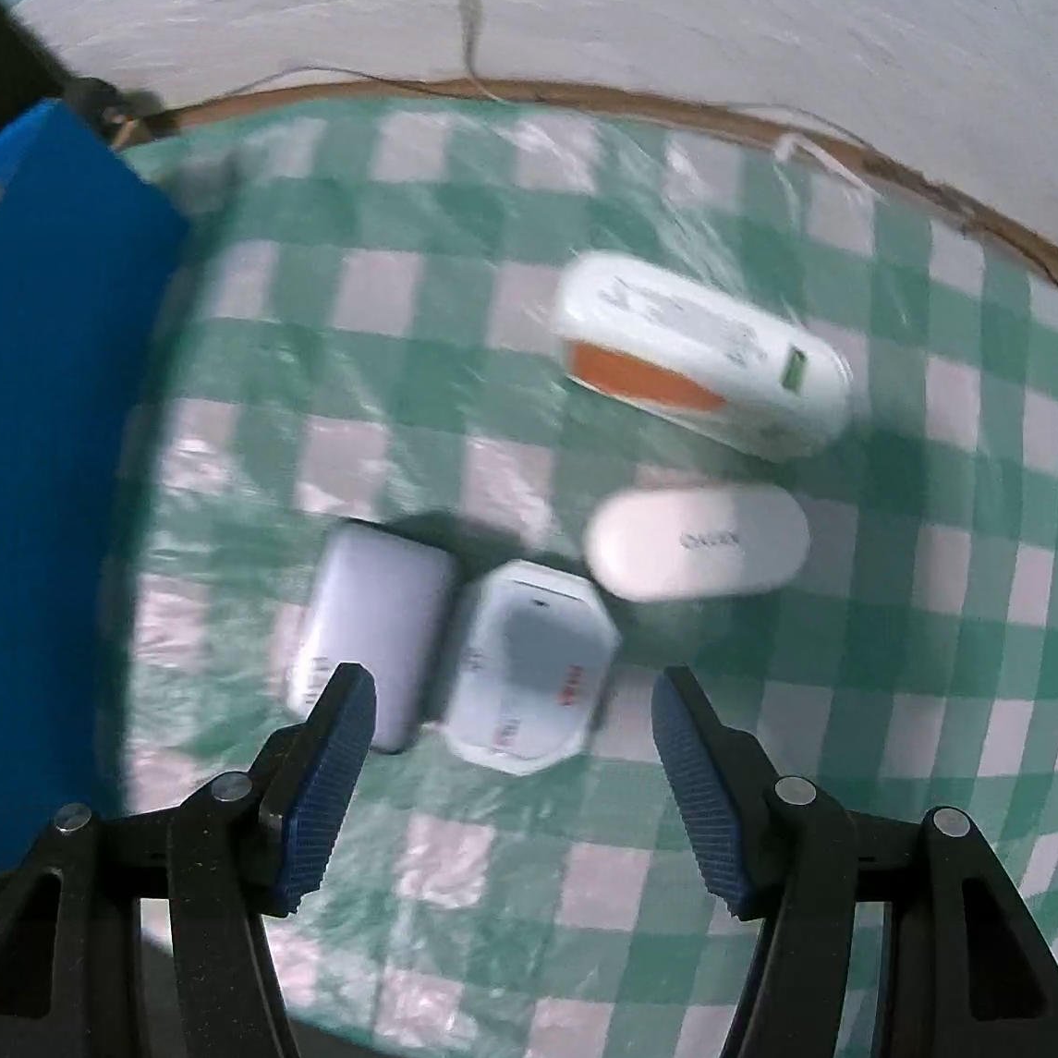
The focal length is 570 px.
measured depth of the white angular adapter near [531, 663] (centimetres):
17.9
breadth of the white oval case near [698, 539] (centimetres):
3.7
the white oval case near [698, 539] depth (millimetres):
173
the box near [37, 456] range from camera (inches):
6.5
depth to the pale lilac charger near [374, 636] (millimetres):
163
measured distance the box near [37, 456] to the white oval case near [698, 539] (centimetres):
24.6
